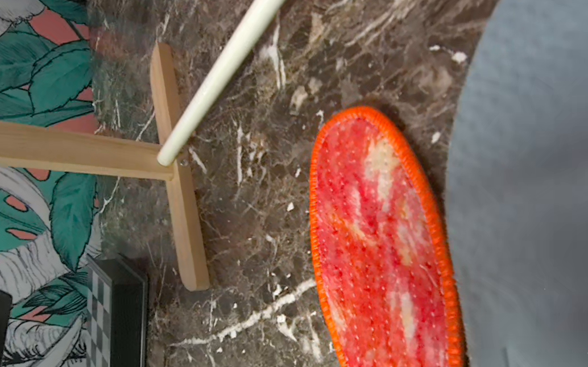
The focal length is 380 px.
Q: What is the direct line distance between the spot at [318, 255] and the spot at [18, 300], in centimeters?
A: It's about 56.5 cm.
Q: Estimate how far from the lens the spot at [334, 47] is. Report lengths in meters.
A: Around 0.215 m.
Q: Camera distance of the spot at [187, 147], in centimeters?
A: Around 35.6 cm.
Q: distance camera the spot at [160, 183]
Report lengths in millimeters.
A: Maybe 410 mm.
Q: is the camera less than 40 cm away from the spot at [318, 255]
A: Yes.
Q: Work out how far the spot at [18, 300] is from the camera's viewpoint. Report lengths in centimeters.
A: Roughly 56.1 cm.
